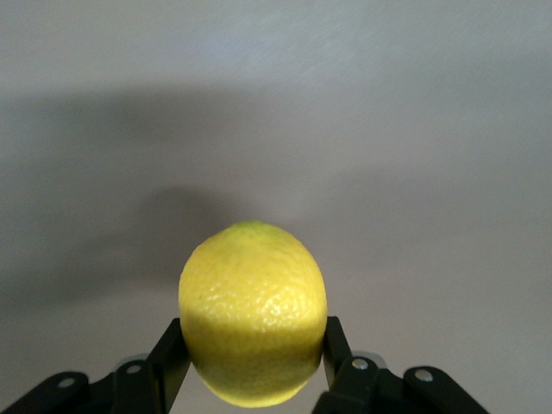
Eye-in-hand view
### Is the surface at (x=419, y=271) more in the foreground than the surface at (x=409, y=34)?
nope

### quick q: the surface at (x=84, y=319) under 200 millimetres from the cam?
nope

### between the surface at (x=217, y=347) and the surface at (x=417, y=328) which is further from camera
Looks like the surface at (x=417, y=328).

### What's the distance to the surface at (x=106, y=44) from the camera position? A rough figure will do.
It's roughly 198 millimetres from the lens.

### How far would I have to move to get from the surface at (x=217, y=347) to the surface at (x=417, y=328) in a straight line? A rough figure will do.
250 millimetres

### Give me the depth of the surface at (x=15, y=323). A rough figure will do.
Somewhere near 256 millimetres.

